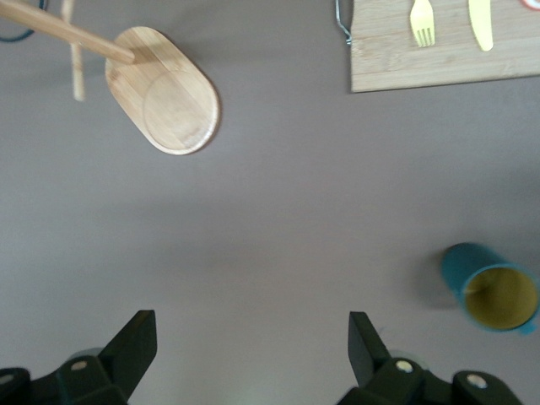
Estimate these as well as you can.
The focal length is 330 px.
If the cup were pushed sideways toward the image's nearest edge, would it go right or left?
right
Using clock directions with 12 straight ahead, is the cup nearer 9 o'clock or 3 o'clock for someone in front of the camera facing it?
9 o'clock
